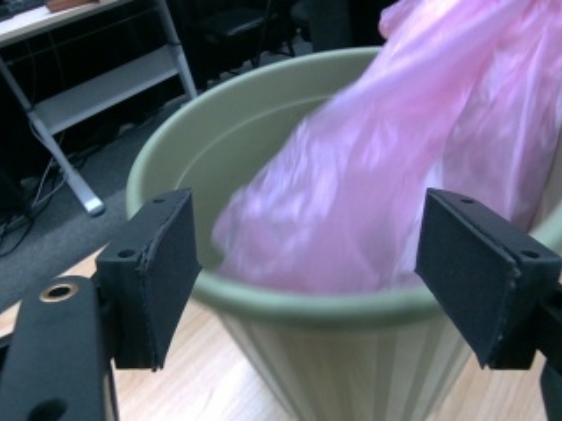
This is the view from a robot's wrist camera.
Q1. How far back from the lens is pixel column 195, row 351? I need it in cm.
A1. It's roughly 33.4 cm from the lens.

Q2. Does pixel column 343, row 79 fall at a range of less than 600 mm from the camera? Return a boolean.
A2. true

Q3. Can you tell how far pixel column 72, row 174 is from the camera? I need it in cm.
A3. I'd say 175.6 cm.

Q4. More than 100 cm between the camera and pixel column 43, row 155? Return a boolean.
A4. true

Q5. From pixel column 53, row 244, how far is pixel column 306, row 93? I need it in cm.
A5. About 153.6 cm.

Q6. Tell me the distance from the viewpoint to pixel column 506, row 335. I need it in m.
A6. It's about 0.072 m away.

